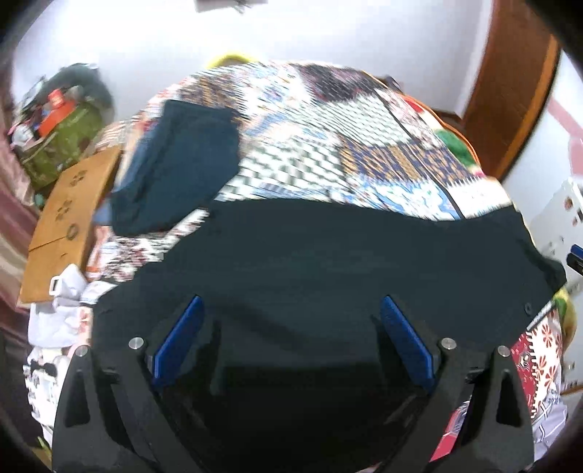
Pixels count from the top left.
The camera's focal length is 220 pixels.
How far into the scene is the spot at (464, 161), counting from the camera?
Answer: I'd estimate 36.2 centimeters.
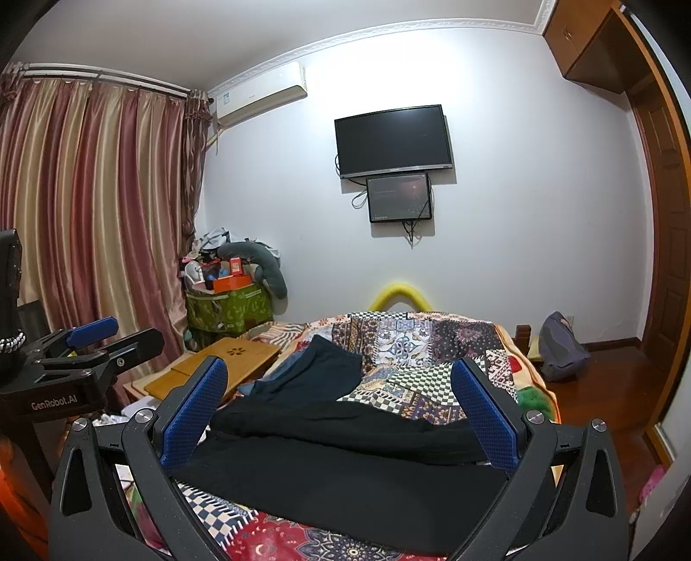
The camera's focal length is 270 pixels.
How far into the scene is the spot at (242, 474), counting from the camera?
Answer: I'd estimate 31.4 centimeters.
